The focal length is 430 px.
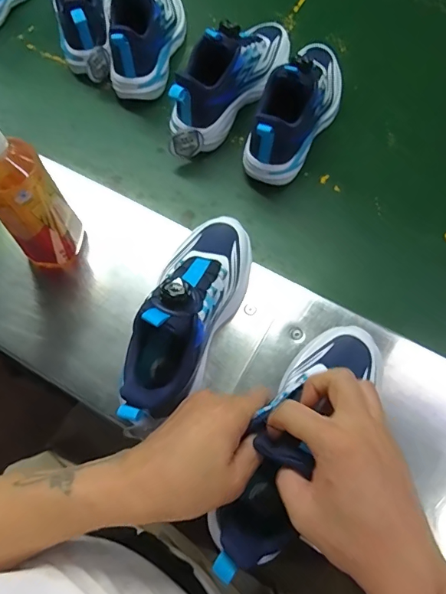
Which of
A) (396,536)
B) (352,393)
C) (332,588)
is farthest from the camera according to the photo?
(332,588)

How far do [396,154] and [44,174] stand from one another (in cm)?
46.9

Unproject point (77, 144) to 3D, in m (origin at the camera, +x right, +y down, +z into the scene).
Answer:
(-0.217, -0.229, 0.649)

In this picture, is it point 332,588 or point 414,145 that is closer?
point 332,588

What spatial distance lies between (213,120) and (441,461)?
48.9cm

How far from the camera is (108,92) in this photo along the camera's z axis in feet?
2.18

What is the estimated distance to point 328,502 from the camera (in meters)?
0.28

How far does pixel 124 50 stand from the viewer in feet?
1.91

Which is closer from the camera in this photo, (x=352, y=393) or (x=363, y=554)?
(x=363, y=554)

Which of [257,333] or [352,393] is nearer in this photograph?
[352,393]

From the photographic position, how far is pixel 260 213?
1.946 feet

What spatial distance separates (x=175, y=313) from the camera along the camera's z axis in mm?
383

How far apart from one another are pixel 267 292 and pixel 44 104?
1.543 ft

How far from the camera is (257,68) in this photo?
2.009 ft

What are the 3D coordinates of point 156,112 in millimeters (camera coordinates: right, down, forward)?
(-99, -274, 646)

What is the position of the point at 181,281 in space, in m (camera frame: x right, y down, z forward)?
(-0.038, -0.014, 0.392)

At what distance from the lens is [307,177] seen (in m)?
0.60

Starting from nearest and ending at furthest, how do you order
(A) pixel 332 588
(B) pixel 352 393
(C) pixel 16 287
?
(B) pixel 352 393 → (A) pixel 332 588 → (C) pixel 16 287

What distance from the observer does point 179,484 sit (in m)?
0.31

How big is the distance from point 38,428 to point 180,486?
0.54 meters

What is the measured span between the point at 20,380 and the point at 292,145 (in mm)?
583

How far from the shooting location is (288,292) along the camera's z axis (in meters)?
0.51

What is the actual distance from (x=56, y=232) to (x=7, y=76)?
0.40 m
